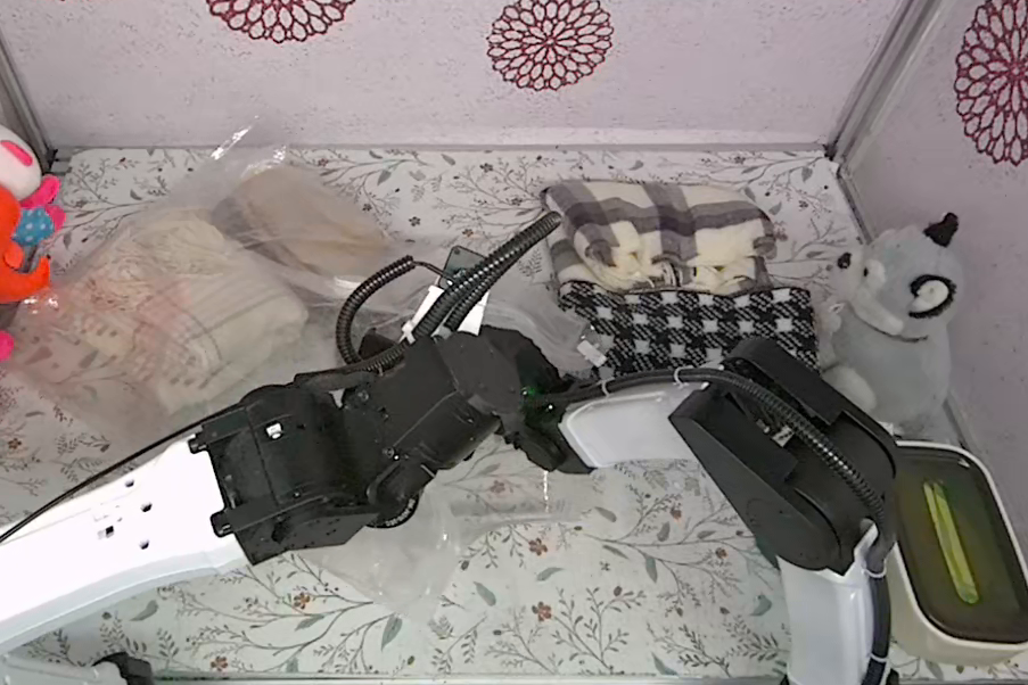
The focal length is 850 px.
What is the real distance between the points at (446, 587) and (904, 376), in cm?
53.6
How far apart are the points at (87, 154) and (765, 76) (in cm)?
97.9
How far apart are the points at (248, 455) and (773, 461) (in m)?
0.32
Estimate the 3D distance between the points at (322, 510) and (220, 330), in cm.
52.1
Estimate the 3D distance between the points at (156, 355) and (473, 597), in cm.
42.8
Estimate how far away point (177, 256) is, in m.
1.00
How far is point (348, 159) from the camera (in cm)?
123.3
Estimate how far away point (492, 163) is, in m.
1.23
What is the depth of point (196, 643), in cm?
81.7
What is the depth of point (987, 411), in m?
0.99
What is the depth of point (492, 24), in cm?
112.2
